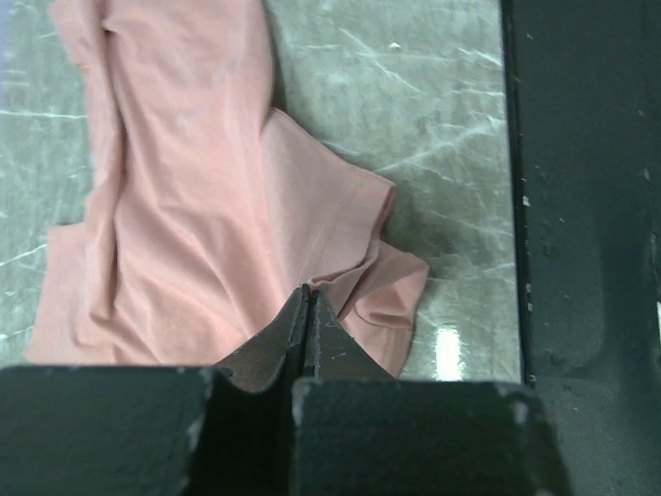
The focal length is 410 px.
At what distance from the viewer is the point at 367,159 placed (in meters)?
0.302

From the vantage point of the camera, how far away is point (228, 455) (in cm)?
4.4

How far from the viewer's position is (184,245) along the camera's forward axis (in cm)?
37.8

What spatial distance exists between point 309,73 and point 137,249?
8.80 inches

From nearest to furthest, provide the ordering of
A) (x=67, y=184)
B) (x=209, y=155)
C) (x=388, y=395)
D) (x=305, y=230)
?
(x=388, y=395)
(x=305, y=230)
(x=209, y=155)
(x=67, y=184)

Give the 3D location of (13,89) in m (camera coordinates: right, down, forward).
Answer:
(-0.470, -0.235, 0.599)

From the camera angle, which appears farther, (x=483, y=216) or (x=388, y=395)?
(x=483, y=216)

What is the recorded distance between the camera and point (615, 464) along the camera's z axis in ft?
0.692

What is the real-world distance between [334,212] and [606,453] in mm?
205

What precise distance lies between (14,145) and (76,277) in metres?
0.270

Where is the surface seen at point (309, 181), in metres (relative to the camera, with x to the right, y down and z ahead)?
(-0.015, -0.047, 0.292)

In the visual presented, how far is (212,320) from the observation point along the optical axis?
0.352m

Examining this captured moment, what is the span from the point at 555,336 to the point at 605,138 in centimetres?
11.5

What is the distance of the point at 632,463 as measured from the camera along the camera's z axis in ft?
0.681

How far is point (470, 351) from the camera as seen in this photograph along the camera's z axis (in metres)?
0.254

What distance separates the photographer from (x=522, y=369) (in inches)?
9.40

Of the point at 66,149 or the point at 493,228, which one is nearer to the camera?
the point at 493,228

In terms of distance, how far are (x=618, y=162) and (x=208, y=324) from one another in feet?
1.037

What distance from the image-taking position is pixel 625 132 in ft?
0.734

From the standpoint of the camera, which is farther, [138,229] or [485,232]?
[138,229]

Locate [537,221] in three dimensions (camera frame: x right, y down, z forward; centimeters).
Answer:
(12.3, -1.6, 24.2)

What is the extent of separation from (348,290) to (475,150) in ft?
0.409

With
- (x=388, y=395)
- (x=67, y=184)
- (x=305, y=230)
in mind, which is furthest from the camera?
(x=67, y=184)
